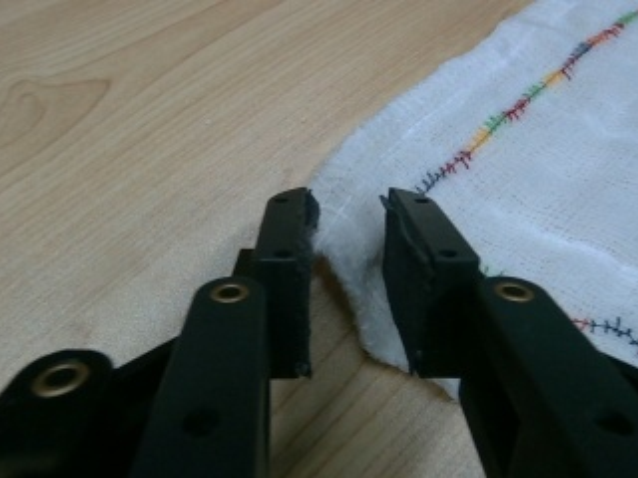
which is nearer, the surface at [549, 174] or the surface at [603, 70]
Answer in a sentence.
The surface at [549, 174] sits closer.
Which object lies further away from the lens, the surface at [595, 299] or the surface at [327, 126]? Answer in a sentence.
The surface at [327, 126], it's more distant.
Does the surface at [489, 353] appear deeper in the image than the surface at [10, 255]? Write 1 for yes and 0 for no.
0
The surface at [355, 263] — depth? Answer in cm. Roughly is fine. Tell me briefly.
10 centimeters from the camera.
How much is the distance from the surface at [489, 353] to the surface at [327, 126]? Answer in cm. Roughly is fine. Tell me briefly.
Looks like 9 centimeters.
